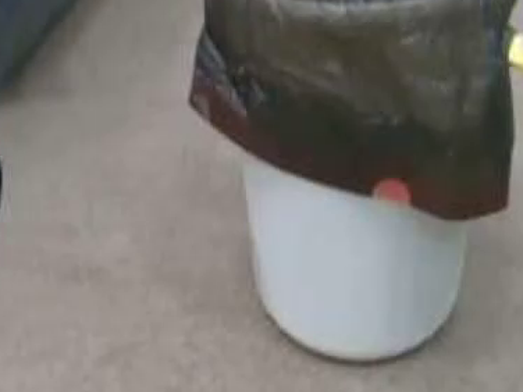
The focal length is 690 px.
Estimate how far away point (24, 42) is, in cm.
116.0
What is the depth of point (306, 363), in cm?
60.0
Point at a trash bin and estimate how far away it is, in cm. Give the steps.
Pixel: (367, 166)
Endpoints: (191, 100), (512, 125)
Span in pixels = sqrt((512 - 191)**2 + (125 - 100)**2) = 322 px
Physical span ~ 25.5 cm
Distance = focal length * physical span / span in pixels = 690 * 25.5 / 322 = 54.6 cm
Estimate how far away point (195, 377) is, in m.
0.60
